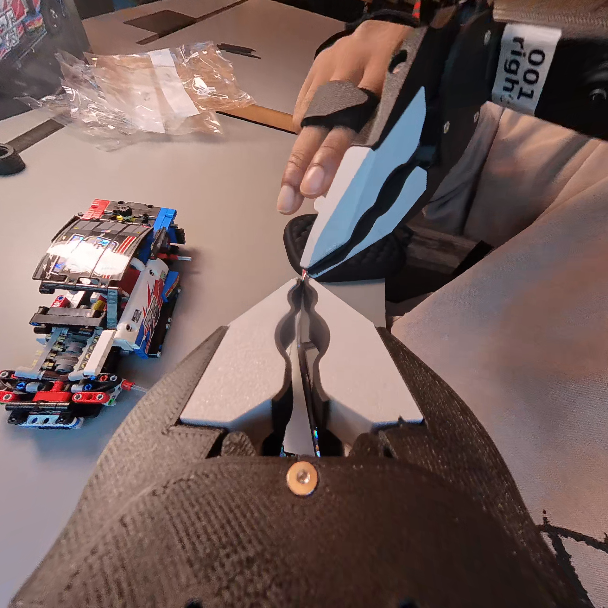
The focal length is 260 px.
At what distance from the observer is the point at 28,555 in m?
0.173

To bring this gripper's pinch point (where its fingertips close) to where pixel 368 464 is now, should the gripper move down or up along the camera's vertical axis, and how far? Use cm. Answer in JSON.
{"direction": "down", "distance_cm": 4.7}

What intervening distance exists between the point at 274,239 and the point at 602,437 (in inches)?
14.49

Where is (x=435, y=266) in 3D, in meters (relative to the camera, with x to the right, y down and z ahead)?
(0.233, -0.066, 0.452)

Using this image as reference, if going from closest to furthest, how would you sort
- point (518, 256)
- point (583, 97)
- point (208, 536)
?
point (208, 536) → point (583, 97) → point (518, 256)

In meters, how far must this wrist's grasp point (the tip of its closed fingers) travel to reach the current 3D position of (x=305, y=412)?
0.162

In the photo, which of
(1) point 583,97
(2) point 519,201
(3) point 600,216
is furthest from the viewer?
(2) point 519,201

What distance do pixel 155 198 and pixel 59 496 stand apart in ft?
1.195

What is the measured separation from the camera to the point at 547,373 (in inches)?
7.45

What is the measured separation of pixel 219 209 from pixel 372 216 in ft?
1.039

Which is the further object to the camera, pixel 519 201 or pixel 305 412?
pixel 519 201

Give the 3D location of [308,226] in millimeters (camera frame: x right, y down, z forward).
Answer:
(6, -117, 384)

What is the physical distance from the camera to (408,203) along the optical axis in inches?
6.42

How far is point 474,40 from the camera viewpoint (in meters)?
0.126

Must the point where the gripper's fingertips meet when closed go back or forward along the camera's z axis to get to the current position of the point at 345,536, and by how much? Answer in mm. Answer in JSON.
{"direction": "back", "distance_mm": 110}

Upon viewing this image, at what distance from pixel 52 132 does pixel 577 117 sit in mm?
663

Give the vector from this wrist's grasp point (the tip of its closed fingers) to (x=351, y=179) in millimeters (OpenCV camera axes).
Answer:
(23, -46, -28)

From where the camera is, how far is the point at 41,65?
0.440 meters

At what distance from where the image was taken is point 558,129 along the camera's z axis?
24.4cm

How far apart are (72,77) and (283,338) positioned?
0.612m

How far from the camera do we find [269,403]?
69mm

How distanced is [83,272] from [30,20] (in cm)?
52.5

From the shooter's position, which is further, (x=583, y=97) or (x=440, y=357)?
(x=440, y=357)

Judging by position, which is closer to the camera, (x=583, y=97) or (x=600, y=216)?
(x=583, y=97)

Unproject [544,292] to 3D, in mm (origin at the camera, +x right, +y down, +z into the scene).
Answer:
(202, -9, 214)

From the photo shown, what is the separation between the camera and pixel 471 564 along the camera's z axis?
0.040 meters

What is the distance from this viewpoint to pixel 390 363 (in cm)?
8.1
